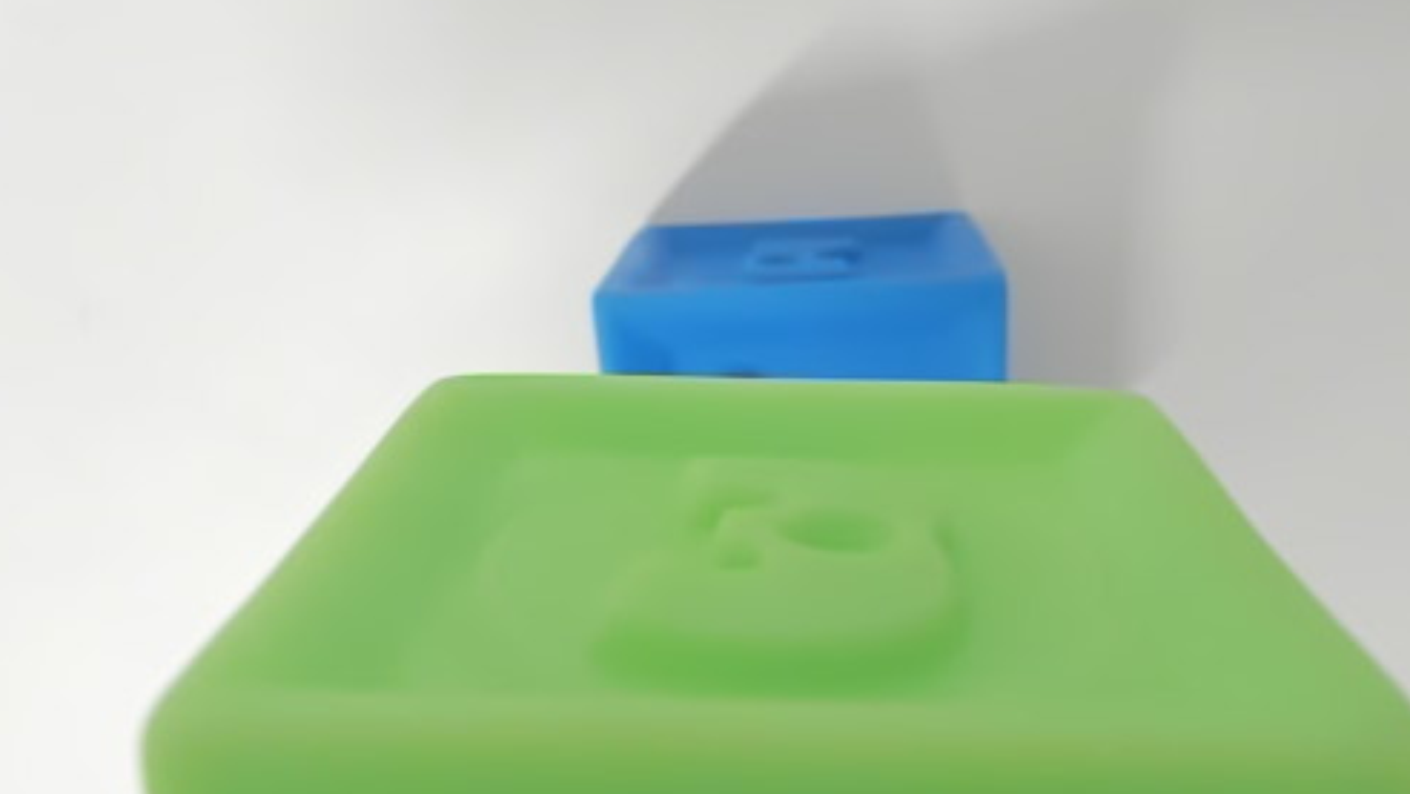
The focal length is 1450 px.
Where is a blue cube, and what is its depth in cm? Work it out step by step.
Pixel: (841, 293)
Endpoints: (594, 296), (1004, 296)
Apparent size = 1004 - 594 = 410 px
True size ≈ 5.2 cm
Distance from the camera = focal length * true size / apparent size = 1450 * 5.2 / 410 = 18.4 cm
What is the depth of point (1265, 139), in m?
0.228
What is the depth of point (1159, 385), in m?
0.240
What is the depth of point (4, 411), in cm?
24.1
